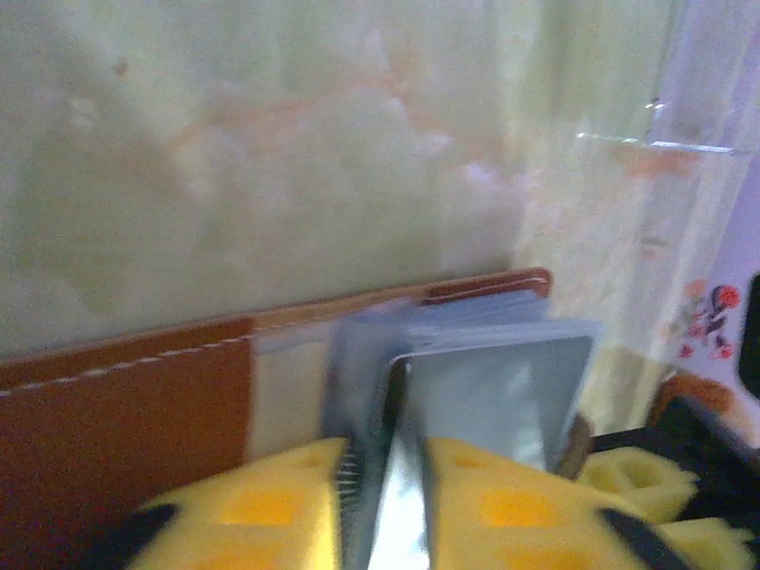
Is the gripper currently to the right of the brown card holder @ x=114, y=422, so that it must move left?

yes

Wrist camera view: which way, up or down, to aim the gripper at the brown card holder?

up

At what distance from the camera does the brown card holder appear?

6.0 centimeters

